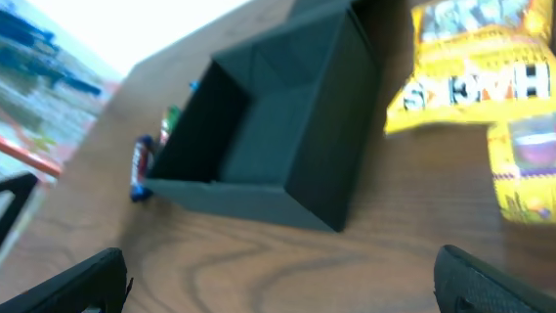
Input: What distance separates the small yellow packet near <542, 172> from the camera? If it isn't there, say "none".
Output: 0.146 meters
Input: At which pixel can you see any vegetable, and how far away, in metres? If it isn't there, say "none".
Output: none
